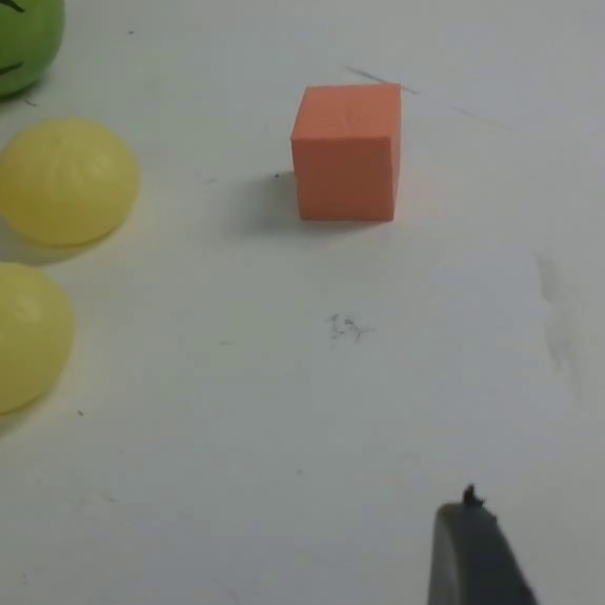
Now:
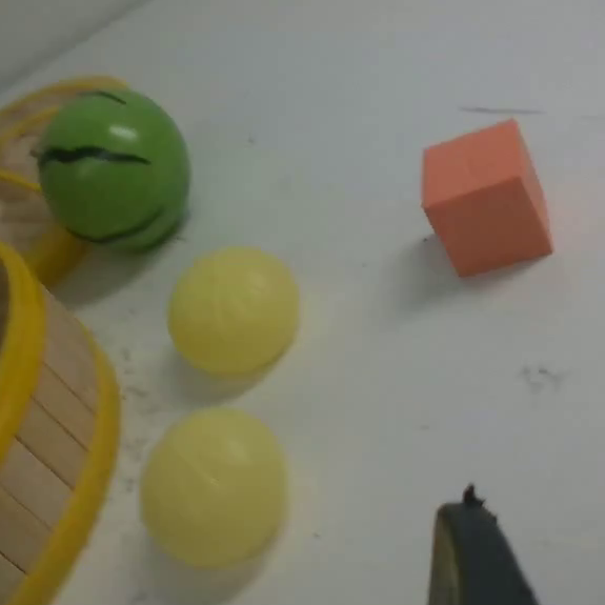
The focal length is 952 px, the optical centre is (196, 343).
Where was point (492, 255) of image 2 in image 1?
[337, 205]
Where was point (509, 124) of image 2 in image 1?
[394, 88]
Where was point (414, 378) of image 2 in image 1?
[226, 297]
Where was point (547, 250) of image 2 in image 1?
[387, 217]
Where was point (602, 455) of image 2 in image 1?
[384, 410]
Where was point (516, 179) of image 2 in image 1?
[385, 139]
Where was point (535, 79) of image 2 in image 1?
[420, 68]
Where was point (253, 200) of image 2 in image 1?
[115, 90]
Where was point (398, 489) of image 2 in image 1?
[178, 394]
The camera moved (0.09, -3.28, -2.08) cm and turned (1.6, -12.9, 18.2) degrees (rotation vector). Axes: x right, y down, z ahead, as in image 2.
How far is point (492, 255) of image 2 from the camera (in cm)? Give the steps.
Same point in image 1: (337, 205)
Lens distortion: small
With the camera's turn undone = (337, 205) rotated by (-1.6, 12.9, -18.2) degrees = (513, 151)
Disparity in y = 151 - 255 = -104 px
Pixels from centre = 151 - 343 = -192 px
Depth = (focal length * move down - pixels from centre * move ahead) / disparity = (952 * (-3.28) - (-192) * (-2.08)) / (-104) = (-3122.56 - 399.36) / (-104) = -3521.92 / (-104) = 33.9 cm
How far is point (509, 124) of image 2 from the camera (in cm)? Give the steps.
Same point in image 1: (394, 88)
Lens distortion: small
With the camera's turn undone = (394, 88) rotated by (-1.6, 12.9, -18.2) degrees = (532, 14)
Disparity in y = 14 - 124 = -110 px
Pixels from centre = 14 - 343 = -329 px
Depth = (focal length * move down - pixels from centre * move ahead) / disparity = (952 * (-3.28) - (-329) * (-2.08)) / (-110) = (-3122.56 - 684.32) / (-110) = -3806.88 / (-110) = 34.6 cm
